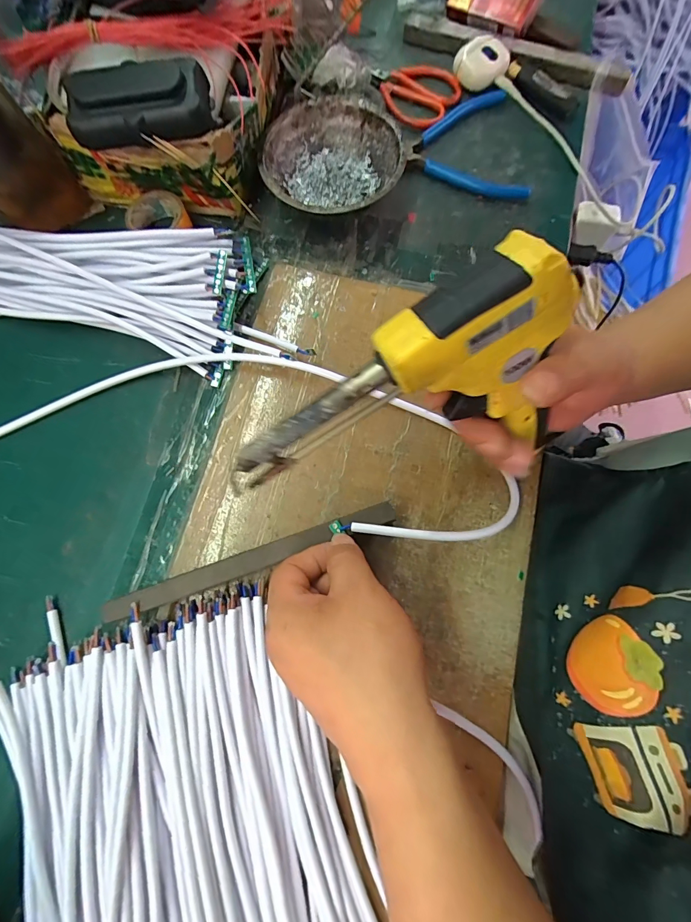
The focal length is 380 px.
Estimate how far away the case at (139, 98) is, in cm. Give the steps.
Edges: (66, 114), (209, 92)
Actual span ≈ 11.0 cm
Span in the image = √((209 - 66)² + (114 - 92)²) = 145 px
Distance = focal length · actual span / span in the image = 380 · 11.0 / 145 = 28.8 cm
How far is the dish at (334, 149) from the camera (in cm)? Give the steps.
Edges: (261, 155), (408, 155)
Actual span ≈ 13.5 cm
Span in the image = 408 - 261 = 147 px
Distance = focal length · actual span / span in the image = 380 · 13.5 / 147 = 34.9 cm
